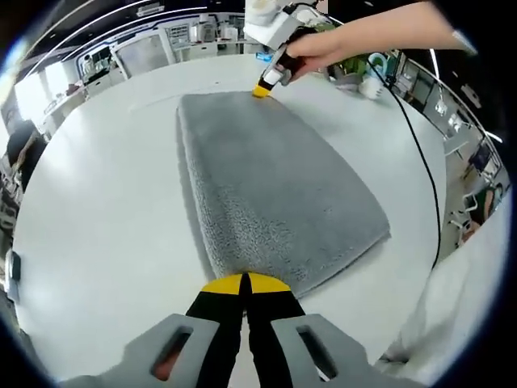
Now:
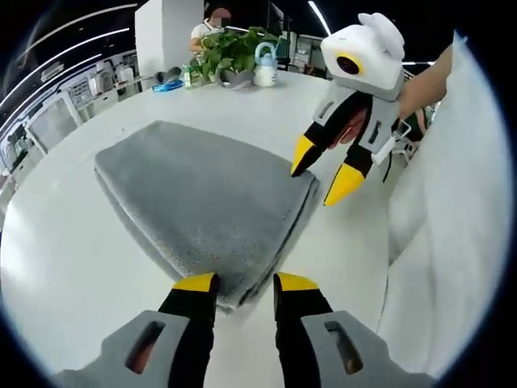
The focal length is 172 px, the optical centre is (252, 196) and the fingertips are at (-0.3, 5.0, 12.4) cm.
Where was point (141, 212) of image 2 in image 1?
[204, 177]
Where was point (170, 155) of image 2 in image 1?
[257, 130]
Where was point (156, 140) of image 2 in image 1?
[249, 107]
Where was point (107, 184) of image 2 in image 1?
[182, 130]
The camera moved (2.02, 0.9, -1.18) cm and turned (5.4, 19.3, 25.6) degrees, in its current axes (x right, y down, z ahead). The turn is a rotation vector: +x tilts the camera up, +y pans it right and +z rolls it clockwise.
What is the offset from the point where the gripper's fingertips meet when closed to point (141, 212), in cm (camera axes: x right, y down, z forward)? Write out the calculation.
In image 1: (204, 177)
Lens distortion: too large to triangulate
Estimated depth: about 14.6 cm
Right of the camera: about -11.2 cm
Down from the camera: about 1.6 cm
Offset = (right, down, depth) - fingertips = (-11.2, 1.6, 14.6) - (-0.3, 5.0, 12.4) = (-10.9, -3.4, 2.2) cm
Between the fingers? no
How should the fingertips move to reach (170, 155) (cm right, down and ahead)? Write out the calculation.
In image 1: (257, 130)
Lens distortion: small
Corrected for the turn = (257, 130) rotated by (-5.4, -19.3, -25.6) degrees = (172, 161)
Shift in y = 161 - 155 = 6 px, too small to triangulate
Estimated depth: about 21.6 cm
Right of the camera: about -11.6 cm
Down from the camera: about -5.8 cm
Offset = (right, down, depth) - fingertips = (-11.6, -5.8, 21.6) - (-0.3, 5.0, 12.4) = (-11.3, -10.8, 9.2) cm
Between the fingers? no
